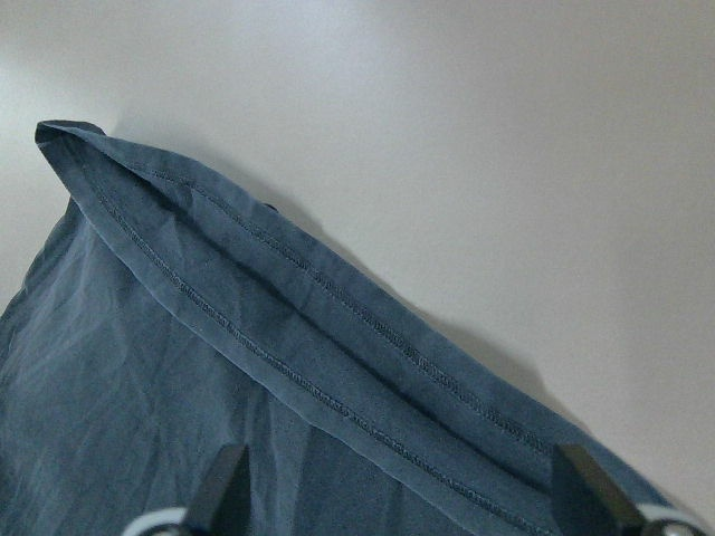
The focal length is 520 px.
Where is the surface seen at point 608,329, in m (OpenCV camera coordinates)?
(0.111, 0.029, 0.231)

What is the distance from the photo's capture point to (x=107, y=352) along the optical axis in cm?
36.9

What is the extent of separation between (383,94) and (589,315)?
181mm

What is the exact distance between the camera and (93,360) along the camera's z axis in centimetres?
37.4

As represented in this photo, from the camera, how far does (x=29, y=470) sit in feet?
1.255

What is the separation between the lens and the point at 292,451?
290mm

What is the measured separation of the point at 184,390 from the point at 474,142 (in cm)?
23.5

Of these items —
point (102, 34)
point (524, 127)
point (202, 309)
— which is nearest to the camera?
point (524, 127)

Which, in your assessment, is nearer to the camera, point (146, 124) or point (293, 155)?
point (293, 155)

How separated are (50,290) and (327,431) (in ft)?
0.928

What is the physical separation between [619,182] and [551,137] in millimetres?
42

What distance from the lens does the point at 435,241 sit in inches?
11.07

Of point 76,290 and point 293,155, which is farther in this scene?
point 76,290

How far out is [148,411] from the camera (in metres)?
0.344

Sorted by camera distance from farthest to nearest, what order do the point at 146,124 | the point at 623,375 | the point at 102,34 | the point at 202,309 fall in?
the point at 102,34, the point at 146,124, the point at 202,309, the point at 623,375

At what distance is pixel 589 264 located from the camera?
0.791 ft

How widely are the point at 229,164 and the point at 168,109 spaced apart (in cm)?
9.9

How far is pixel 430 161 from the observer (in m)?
0.296

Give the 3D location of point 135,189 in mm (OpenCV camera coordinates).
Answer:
(-159, -55, 369)

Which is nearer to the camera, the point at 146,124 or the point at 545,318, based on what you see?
the point at 545,318

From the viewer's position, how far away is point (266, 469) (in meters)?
0.296

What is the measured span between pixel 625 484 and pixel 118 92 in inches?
19.14

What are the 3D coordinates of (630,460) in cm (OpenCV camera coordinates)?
(11.4, 8.1, 21.6)
